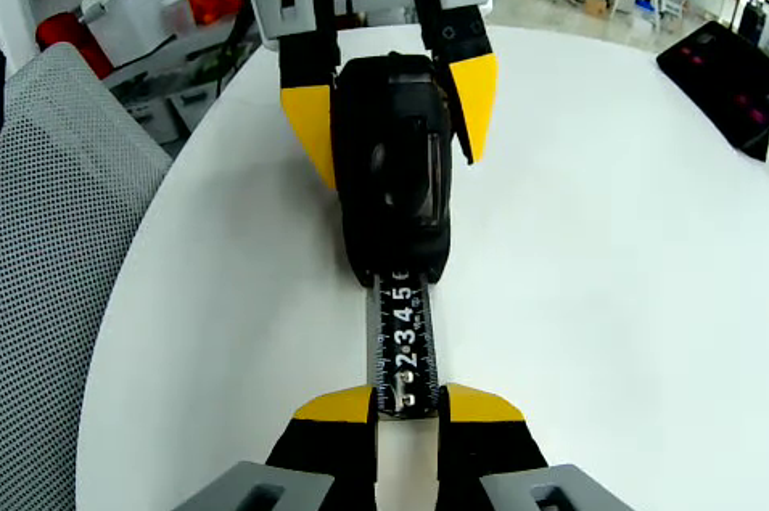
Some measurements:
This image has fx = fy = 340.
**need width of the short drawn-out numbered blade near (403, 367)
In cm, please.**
2.2 cm

